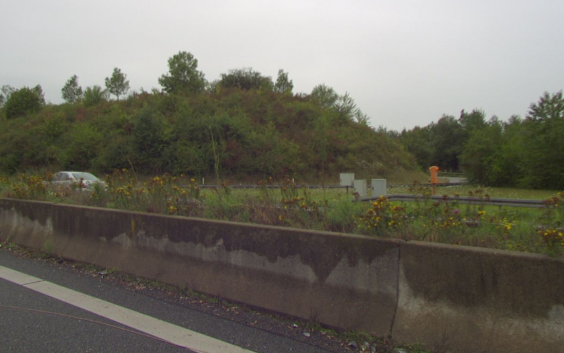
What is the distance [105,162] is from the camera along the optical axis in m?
56.4

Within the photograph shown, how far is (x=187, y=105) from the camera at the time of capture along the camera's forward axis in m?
58.9

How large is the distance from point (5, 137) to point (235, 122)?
132 ft

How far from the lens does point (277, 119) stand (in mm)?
71184

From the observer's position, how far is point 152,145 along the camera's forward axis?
185 ft

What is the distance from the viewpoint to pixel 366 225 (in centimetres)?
529

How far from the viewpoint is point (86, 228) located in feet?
22.9

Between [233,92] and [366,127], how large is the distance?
20858mm

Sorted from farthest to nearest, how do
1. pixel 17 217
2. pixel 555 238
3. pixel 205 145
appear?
1. pixel 205 145
2. pixel 17 217
3. pixel 555 238

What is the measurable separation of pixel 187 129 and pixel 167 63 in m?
22.7

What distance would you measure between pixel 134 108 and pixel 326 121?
2822cm

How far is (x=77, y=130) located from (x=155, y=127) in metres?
10.4

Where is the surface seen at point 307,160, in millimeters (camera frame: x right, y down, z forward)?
(3010, -1999, 61533)

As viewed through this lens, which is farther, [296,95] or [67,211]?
[296,95]

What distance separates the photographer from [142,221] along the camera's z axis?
6.15 m

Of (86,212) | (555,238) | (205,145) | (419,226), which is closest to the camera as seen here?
(555,238)

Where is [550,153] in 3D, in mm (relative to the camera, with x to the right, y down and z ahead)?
(19608, -1691, 38822)

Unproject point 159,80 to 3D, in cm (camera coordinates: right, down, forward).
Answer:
(-1918, -1462, 7366)

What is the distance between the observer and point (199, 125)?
2284 inches

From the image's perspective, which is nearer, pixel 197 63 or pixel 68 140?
pixel 68 140

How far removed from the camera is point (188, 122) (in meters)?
58.7

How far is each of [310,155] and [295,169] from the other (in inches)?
180

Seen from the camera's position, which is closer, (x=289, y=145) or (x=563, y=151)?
(x=563, y=151)
